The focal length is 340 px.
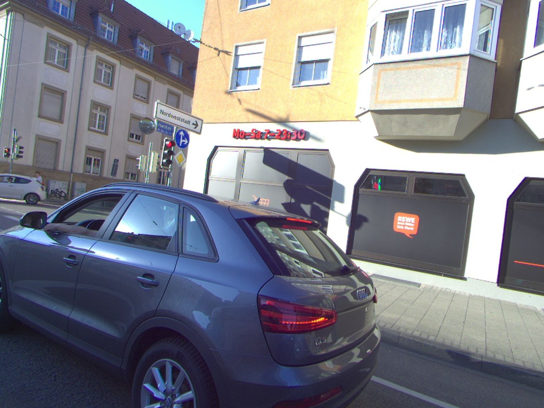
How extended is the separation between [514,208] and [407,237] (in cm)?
243

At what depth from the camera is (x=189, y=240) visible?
11.6 ft

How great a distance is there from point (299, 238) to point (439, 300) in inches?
222

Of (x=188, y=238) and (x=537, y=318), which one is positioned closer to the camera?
(x=188, y=238)

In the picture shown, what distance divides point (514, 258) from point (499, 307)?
4.43 ft

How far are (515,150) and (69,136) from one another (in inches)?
1060

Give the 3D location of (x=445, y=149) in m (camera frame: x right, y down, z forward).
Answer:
(4.36, -1.32, 8.35)

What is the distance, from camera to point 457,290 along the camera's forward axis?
7.95 metres

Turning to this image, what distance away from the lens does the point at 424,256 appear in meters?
8.46

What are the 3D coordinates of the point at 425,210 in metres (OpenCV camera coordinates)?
(3.95, 0.16, 8.52)

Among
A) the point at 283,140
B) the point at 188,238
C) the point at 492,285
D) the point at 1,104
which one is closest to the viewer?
the point at 188,238

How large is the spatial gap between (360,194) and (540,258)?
4323 millimetres

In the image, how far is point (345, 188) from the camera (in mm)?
9580

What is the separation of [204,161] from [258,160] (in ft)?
7.72

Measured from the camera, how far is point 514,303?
288 inches

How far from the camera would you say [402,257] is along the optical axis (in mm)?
8718

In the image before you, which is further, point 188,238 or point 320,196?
point 320,196

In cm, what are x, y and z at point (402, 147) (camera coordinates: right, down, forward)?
(347, -144, 889)

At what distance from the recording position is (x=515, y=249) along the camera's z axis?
7494mm

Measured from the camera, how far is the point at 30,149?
23030mm

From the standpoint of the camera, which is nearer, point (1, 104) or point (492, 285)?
point (492, 285)

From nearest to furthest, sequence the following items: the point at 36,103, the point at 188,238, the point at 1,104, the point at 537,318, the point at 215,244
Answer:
the point at 215,244, the point at 188,238, the point at 537,318, the point at 1,104, the point at 36,103

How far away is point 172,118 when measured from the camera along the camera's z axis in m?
10.4
